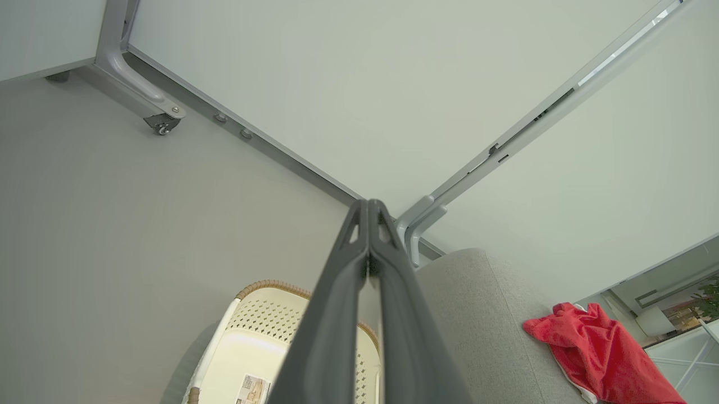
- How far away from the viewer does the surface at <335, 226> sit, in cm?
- Depth: 87.6 cm.
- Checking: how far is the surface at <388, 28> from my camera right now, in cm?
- 63.8 cm.
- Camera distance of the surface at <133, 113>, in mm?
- About 648 mm.
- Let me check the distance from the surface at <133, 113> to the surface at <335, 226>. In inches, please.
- 23.7 in or so.
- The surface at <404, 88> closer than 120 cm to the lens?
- Yes.
